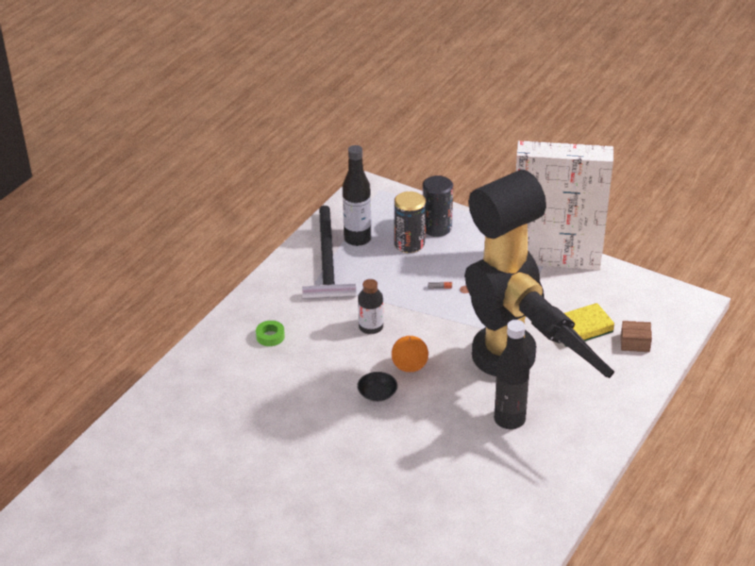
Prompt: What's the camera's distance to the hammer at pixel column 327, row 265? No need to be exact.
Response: It's 2.9 metres away.

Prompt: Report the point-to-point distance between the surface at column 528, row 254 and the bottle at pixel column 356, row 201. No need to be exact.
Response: Straight line: 0.5 metres.

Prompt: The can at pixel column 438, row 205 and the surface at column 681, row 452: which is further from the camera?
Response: I think the surface at column 681, row 452.

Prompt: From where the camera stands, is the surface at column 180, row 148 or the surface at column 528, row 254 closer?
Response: The surface at column 528, row 254 is closer.

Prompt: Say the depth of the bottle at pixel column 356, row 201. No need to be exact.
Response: The depth is 2.9 metres.

